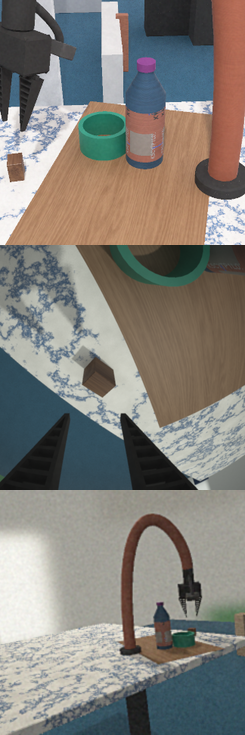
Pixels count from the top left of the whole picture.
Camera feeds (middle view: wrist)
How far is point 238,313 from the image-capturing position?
7.68 inches

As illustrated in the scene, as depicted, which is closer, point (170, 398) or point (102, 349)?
point (102, 349)

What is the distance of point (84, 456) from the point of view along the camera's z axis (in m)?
1.82

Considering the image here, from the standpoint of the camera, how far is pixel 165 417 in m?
0.29

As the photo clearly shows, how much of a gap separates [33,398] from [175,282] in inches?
55.74

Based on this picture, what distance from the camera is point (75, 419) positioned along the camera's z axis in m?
1.41

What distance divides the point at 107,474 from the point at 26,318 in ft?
9.29

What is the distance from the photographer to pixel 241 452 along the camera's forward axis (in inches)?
22.71

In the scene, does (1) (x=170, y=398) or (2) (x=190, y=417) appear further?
(2) (x=190, y=417)

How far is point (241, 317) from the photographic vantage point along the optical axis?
0.20m

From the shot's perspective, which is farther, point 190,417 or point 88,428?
point 88,428

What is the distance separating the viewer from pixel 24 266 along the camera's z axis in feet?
0.42

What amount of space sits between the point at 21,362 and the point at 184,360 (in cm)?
23.7

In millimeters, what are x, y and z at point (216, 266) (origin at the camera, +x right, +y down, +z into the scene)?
(107, -106, 125)

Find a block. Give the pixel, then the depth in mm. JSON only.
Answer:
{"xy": [98, 378], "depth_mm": 175}

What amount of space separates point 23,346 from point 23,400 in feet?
4.41

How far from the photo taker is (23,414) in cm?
131.0

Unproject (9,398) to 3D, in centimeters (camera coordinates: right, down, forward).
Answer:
(-105.1, 29.4, 118.4)
